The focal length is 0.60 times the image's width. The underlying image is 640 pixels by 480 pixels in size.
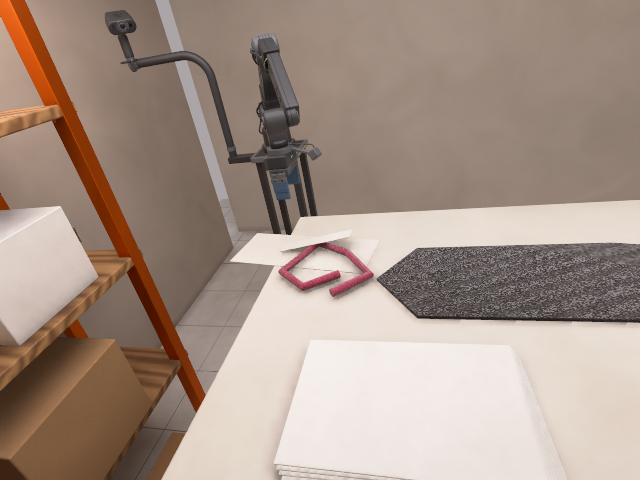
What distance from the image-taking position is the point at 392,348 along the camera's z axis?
0.751 metres

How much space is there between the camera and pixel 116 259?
3.788ft

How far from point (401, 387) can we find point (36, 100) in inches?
61.66

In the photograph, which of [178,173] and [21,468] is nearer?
[21,468]

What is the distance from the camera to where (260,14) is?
2211 mm

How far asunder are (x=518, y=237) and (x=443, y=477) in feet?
2.311

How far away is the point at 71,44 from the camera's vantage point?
1.552 metres

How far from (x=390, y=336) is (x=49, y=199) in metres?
1.353

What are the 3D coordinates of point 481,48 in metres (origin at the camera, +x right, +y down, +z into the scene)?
(0.861, -1.021, 2.077)

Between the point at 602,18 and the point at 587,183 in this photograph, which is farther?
the point at 587,183

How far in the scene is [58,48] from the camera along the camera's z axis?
1495 mm

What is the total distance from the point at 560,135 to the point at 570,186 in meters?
0.334

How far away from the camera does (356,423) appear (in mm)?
627

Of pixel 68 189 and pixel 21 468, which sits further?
pixel 68 189

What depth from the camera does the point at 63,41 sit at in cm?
151.7

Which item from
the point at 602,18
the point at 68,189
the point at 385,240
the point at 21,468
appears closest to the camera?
the point at 21,468

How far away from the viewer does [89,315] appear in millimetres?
1592

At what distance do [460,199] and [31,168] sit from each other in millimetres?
2251

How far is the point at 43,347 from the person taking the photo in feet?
2.892

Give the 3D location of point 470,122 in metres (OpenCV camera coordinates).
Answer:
(0.880, -0.687, 2.278)

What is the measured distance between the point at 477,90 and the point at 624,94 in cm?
73.6

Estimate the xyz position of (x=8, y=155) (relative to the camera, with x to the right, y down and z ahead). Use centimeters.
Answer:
(-104.0, -28.2, 130.0)

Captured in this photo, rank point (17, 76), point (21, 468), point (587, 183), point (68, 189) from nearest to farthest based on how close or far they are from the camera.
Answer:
point (21, 468), point (17, 76), point (68, 189), point (587, 183)
